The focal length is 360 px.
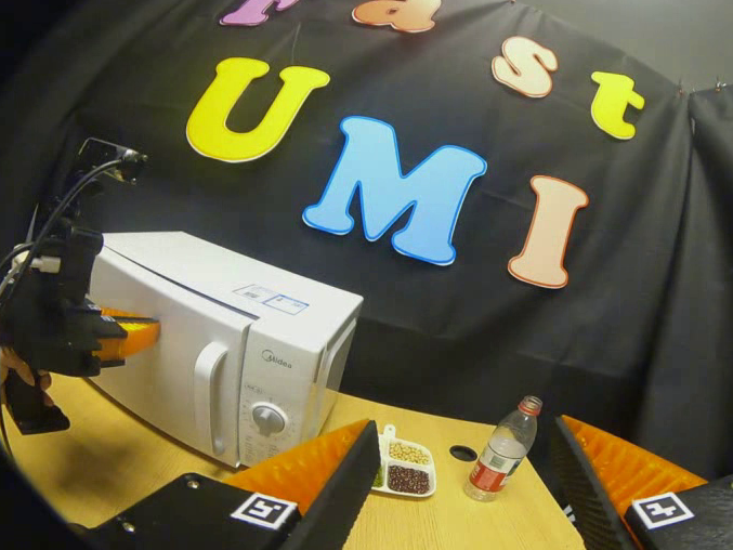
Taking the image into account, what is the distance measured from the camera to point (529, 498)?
40.5cm

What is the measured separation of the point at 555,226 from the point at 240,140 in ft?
2.600

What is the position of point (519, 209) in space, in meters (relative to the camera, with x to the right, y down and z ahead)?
(0.347, -0.177, 0.734)

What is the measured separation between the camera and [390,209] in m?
0.747

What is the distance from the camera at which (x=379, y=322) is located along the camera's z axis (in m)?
0.766

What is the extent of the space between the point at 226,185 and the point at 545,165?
76.4 cm

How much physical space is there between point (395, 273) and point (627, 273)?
0.589 metres

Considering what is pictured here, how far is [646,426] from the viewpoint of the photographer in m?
0.543

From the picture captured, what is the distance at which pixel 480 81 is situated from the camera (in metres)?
0.721

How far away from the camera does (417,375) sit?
0.770 metres

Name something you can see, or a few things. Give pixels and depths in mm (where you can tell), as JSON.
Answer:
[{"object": "oven door", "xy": [167, 359]}, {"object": "clear plastic bottle", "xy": [507, 452]}, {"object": "small white food tray", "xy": [406, 468], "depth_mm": 456}, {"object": "handle", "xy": [210, 397], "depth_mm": 320}]

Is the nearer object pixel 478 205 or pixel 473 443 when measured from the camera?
pixel 473 443

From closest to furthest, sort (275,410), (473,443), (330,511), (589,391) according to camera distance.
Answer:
(330,511), (275,410), (473,443), (589,391)

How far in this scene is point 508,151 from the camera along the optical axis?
729 millimetres

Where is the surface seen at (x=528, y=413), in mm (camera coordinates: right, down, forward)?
(209, 216, 399)

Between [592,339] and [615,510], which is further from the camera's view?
[592,339]

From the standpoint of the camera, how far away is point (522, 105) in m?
0.722

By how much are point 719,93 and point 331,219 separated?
125.5 centimetres
